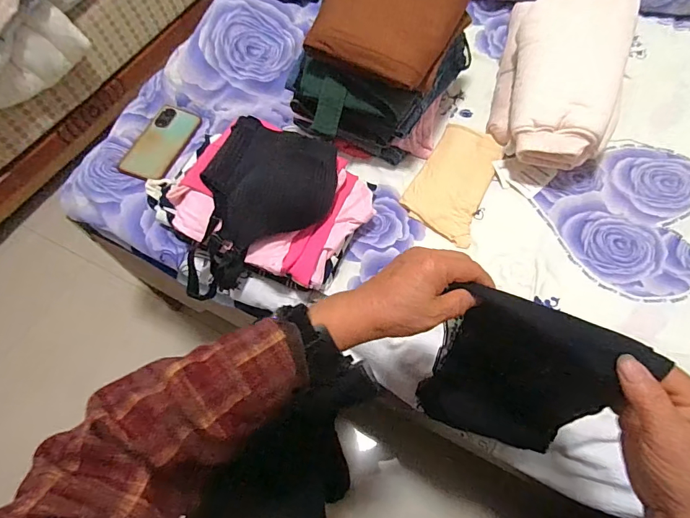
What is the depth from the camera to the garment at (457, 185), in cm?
65.7
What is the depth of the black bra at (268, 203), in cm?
59.2
